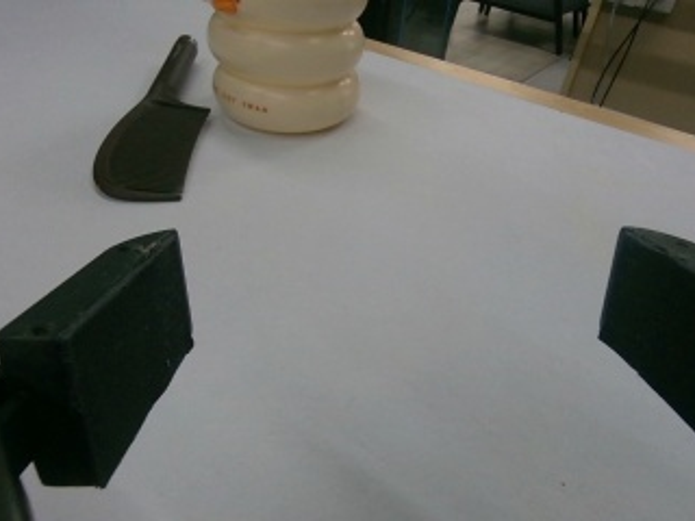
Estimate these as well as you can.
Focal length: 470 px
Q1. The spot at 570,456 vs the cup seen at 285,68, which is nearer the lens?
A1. The spot at 570,456

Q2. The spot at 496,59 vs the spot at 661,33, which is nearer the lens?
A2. The spot at 661,33

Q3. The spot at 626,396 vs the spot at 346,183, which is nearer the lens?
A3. The spot at 626,396

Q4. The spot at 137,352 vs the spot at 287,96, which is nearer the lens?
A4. The spot at 137,352

